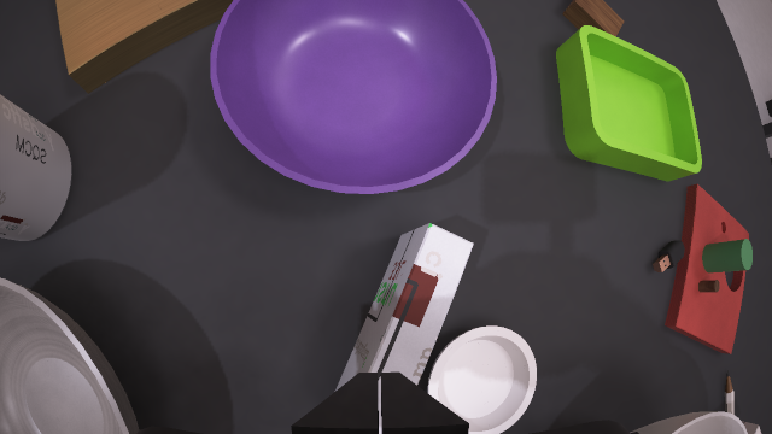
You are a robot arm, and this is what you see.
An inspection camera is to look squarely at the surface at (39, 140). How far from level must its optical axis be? roughly 0 degrees
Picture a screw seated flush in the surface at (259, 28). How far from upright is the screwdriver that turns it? roughly 51 degrees
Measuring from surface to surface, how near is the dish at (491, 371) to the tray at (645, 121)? roughly 12.0 cm
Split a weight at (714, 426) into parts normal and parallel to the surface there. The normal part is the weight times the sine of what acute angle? roughly 21 degrees
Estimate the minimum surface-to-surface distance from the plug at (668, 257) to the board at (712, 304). roughly 0.6 cm
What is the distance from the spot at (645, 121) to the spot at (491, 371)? roughly 21.5 cm
